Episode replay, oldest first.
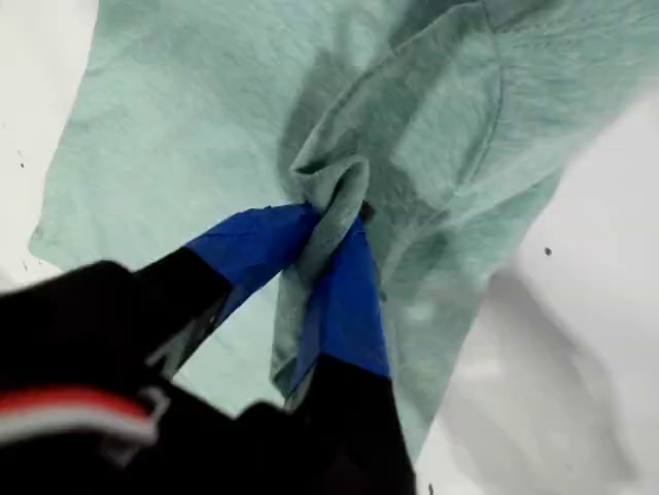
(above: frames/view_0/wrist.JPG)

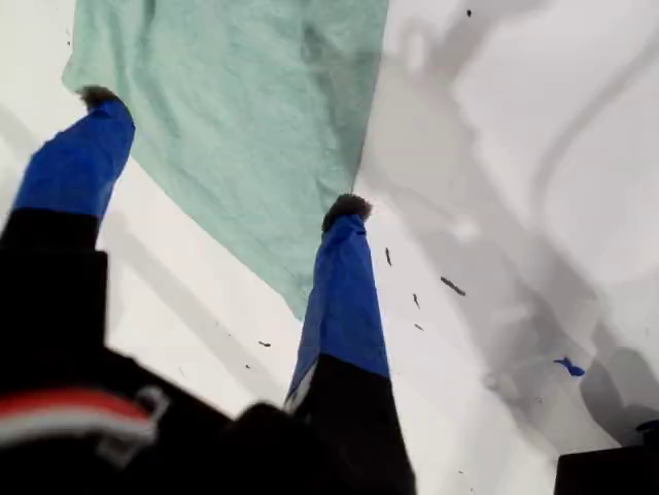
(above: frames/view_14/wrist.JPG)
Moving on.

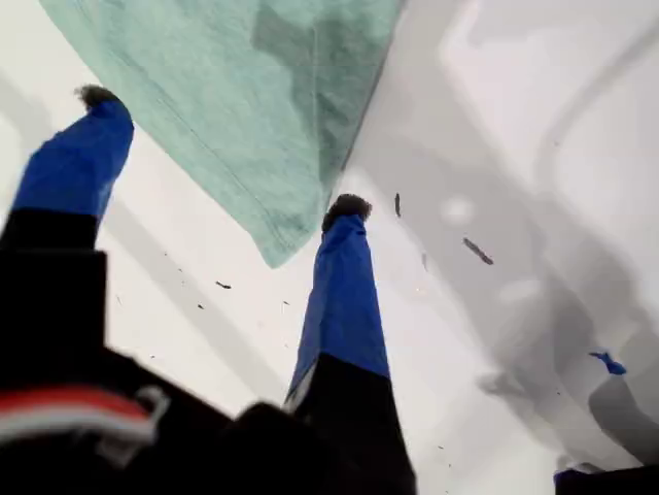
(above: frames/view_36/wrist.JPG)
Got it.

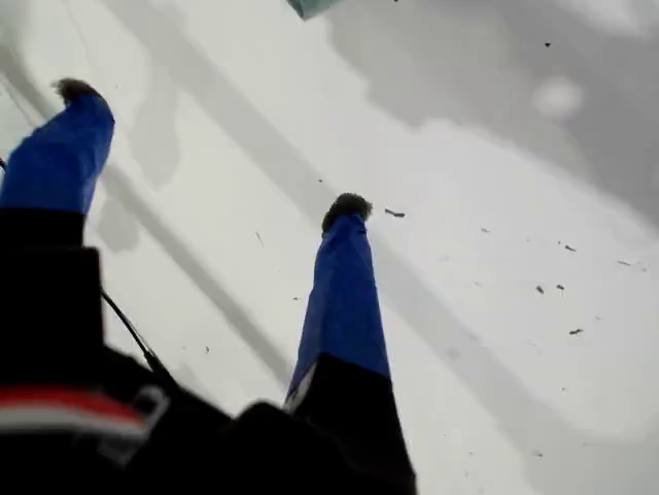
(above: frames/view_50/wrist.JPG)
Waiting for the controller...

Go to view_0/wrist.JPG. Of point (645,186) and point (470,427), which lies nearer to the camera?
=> Point (645,186).
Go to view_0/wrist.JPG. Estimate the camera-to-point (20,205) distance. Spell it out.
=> Thirty-four centimetres.
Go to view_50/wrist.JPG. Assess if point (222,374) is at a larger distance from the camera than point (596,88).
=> Yes.
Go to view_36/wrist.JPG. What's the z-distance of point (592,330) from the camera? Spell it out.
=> Twenty-two centimetres.
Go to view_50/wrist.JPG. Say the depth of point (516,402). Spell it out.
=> Twenty-seven centimetres.
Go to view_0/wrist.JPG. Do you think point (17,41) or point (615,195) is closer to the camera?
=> Point (615,195).
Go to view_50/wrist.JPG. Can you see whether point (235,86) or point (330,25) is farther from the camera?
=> Point (235,86).
